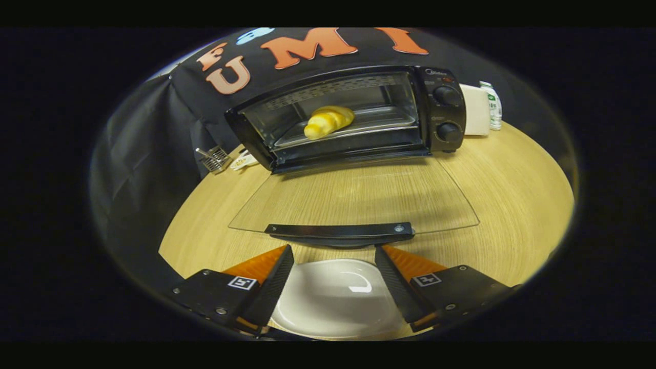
### Give me the direct distance from the knobs at pixel [448, 131] to pixel [472, 151]. Tell me briefly.
From the knobs at pixel [448, 131] to pixel [472, 151] it is 4.9 inches.

### Give me the direct distance from the white plate at pixel [335, 300] to the oven at pixel [353, 115]. Tell me briefly.
From the white plate at pixel [335, 300] to the oven at pixel [353, 115] it is 13.0 inches.

### Give me the direct distance from the bread at pixel [328, 121] to pixel [220, 245]. Tell me briefly.
From the bread at pixel [328, 121] to pixel [220, 245] it is 12.7 inches.

